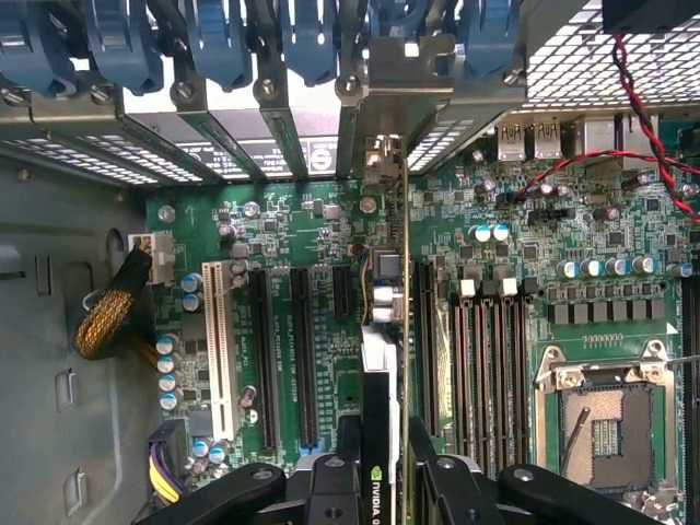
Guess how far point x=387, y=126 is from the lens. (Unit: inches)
Around 5 inches.

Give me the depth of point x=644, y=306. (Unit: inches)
It's roughly 9 inches from the lens.

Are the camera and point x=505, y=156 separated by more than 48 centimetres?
Nope

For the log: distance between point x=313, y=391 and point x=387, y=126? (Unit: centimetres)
Close to 14 centimetres.

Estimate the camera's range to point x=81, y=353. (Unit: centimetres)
Looks like 15 centimetres.

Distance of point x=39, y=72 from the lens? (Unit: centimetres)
I'd estimate 9 centimetres.

